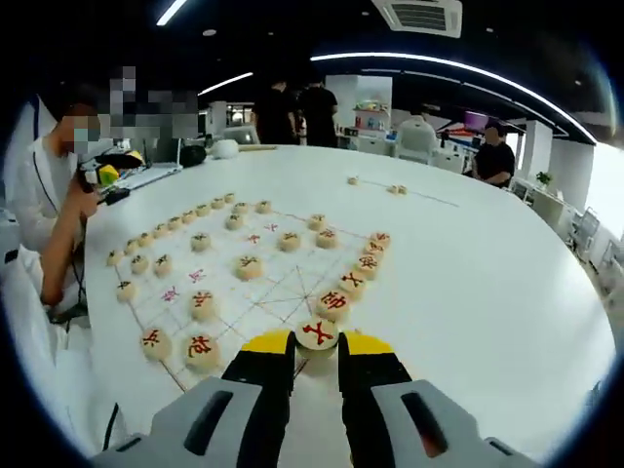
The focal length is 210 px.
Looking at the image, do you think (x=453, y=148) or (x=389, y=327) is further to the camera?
(x=453, y=148)

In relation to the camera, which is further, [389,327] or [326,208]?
[326,208]

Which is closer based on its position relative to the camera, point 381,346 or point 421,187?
point 381,346

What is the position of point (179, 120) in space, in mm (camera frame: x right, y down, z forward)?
(-561, -481, 618)

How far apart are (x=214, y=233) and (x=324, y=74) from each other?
5.473m

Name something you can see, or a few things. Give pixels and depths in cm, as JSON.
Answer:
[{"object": "table", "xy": [394, 189], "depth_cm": 42.7}, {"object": "paper chessboard", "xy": [283, 289], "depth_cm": 17.9}]

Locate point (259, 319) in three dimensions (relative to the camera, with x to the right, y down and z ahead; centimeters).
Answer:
(-4.4, 6.5, 14.9)

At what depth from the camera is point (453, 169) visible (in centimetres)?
234.7

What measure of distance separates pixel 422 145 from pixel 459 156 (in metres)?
0.820

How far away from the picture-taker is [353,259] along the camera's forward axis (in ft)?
0.720

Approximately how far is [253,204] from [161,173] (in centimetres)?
60.0

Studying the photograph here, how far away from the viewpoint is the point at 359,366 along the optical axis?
0.235ft

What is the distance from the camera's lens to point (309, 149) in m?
1.008

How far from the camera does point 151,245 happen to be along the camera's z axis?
8.94 inches

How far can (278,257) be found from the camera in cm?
21.9

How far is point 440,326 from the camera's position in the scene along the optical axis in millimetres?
139

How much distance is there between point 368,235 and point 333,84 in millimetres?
5156

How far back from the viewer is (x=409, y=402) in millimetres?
46
